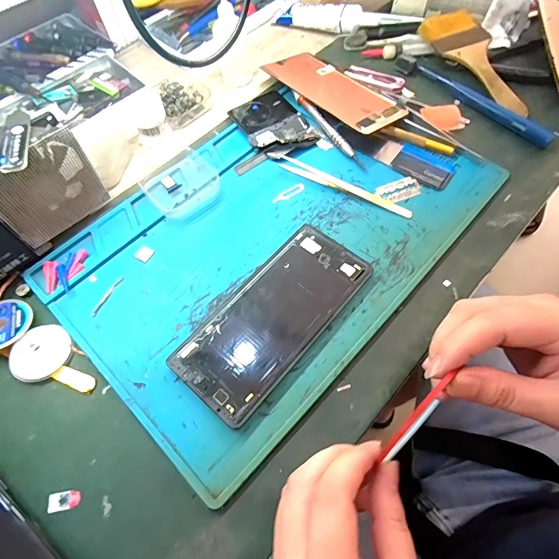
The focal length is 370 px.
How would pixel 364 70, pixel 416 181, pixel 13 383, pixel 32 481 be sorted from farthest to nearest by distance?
pixel 364 70
pixel 416 181
pixel 13 383
pixel 32 481

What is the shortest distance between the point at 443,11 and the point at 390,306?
0.403m

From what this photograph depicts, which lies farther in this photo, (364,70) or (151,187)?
(364,70)

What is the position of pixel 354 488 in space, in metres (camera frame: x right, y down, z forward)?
(0.038, 0.105, 0.186)

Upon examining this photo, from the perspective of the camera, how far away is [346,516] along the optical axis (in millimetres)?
176

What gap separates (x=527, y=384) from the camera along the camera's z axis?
0.197 m

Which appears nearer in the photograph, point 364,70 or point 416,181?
point 416,181

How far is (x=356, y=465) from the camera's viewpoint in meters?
0.195

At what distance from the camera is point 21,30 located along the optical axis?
46.1cm

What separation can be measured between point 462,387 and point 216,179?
0.270 meters

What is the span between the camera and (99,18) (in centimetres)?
43.3

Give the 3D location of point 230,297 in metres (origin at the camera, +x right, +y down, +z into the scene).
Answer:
(-0.039, 0.015, 0.299)

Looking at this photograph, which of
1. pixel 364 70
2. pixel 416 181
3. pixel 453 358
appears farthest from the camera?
pixel 364 70

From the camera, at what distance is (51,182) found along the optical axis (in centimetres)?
29.6

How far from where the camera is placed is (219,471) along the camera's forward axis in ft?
0.797

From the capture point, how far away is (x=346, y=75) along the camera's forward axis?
1.367 feet

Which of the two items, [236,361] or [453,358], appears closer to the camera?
[453,358]

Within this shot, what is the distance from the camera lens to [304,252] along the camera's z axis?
31.1 cm

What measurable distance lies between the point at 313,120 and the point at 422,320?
0.768 ft

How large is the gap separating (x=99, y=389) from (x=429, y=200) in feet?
1.041

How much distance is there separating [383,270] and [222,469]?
0.194m

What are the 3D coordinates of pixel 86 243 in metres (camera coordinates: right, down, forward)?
(-0.169, -0.032, 0.324)

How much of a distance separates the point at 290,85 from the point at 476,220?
9.23 inches
